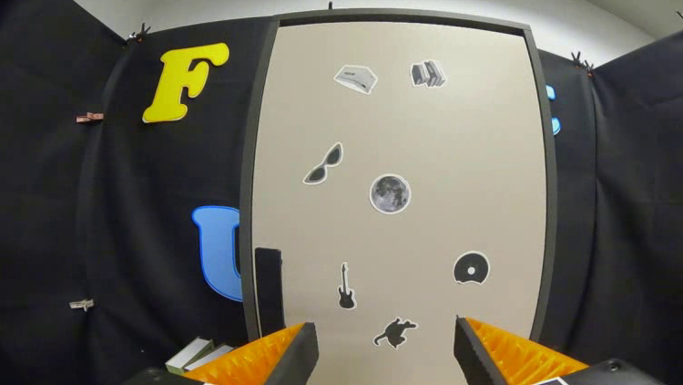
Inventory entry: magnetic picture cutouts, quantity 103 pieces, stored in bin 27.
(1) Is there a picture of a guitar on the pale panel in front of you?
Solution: Yes, there is.
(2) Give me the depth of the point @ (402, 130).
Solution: 325 mm
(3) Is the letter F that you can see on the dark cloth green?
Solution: No, the letter F is yellow.
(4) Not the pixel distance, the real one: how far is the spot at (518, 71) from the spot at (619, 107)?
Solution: 900 mm
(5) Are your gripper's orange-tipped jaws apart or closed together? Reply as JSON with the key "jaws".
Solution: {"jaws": "apart"}
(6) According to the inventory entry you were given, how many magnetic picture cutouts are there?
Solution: The entry lists 103 pieces.
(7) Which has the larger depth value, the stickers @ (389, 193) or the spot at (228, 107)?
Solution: the spot at (228, 107)
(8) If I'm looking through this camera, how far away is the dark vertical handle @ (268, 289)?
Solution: 333 mm
